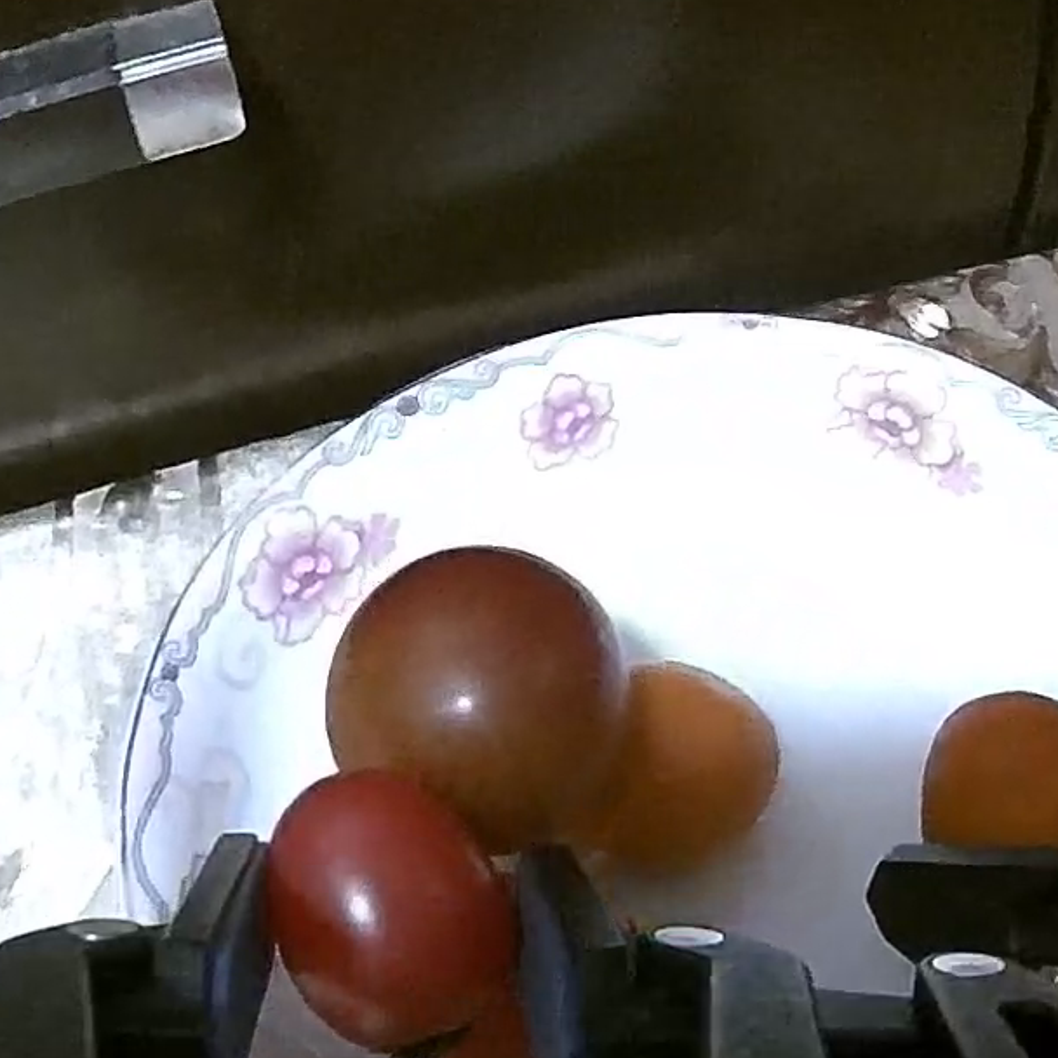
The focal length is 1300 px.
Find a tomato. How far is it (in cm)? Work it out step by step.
Location: (392, 921)
Endpoints: (298, 797), (467, 1023)
Apparent size = sqrt((467 - 298)^2 + (1023 - 797)^2) = 282 px
Real size ≈ 3.2 cm
Depth = focal length * real size / apparent size = 1300 * 3.2 / 282 = 14.8 cm
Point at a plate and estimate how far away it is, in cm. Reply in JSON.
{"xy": [837, 519], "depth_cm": 22.8}
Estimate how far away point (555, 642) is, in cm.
15.9
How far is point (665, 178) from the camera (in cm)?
25.1
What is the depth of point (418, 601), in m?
0.162
